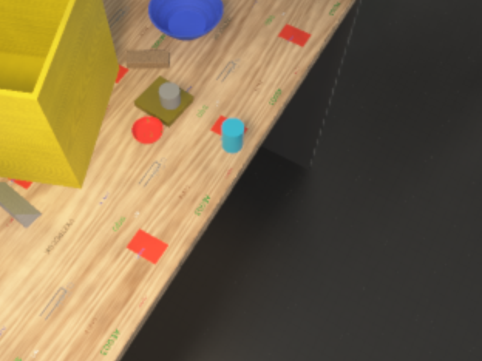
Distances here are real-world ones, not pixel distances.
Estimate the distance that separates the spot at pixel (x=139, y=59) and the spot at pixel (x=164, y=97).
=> 12.8 cm
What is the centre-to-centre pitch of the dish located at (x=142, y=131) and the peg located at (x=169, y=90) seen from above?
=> 7.4 cm
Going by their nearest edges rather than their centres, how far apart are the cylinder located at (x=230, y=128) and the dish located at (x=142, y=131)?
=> 10.7 cm
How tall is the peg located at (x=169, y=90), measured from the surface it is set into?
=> 3.2 cm
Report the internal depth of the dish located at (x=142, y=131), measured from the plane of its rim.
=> 1.3 cm
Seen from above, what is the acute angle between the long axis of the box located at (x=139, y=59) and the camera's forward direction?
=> 85 deg
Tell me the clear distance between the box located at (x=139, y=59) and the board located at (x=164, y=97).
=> 2.7 cm
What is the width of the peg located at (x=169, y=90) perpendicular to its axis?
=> 3.8 cm
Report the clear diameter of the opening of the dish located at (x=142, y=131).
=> 5.4 cm
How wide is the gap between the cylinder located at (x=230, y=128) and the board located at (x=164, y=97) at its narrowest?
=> 9.5 cm
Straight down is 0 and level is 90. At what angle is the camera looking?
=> 28 deg
